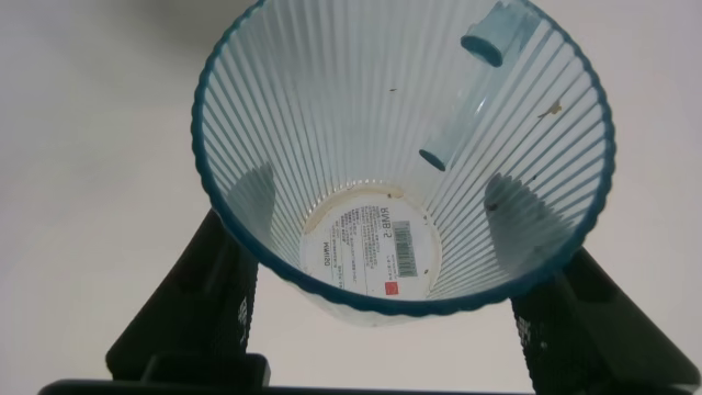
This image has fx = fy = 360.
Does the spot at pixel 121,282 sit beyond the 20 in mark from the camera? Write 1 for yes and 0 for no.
0
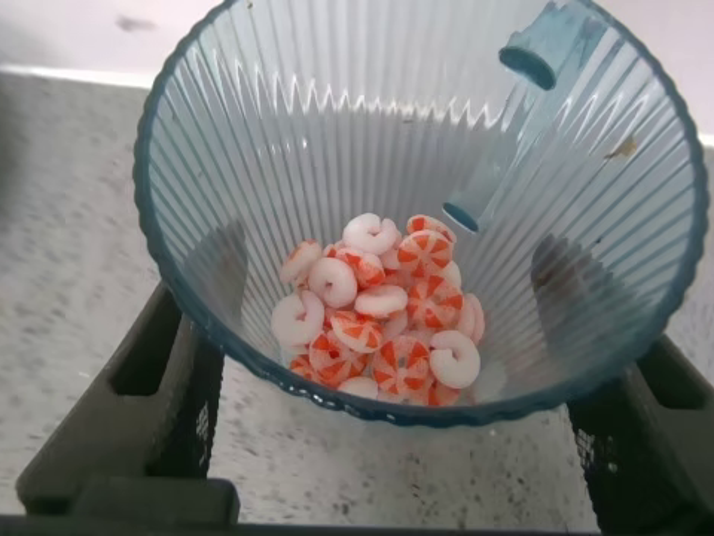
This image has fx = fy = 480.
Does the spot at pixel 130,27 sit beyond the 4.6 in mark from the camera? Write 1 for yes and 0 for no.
1
